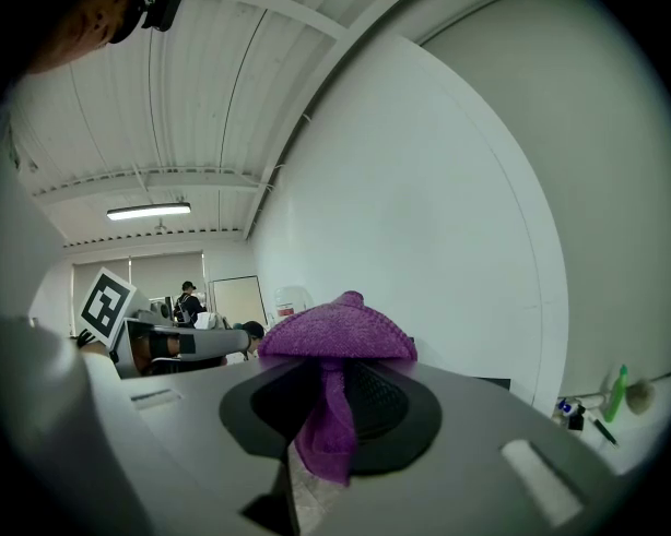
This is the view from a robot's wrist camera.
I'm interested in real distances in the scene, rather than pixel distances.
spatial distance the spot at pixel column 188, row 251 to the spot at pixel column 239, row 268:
1.29 m
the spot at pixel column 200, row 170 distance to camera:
1.57 m
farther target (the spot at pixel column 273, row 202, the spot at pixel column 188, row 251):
the spot at pixel column 188, row 251
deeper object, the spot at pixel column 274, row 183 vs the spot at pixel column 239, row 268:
the spot at pixel column 239, row 268
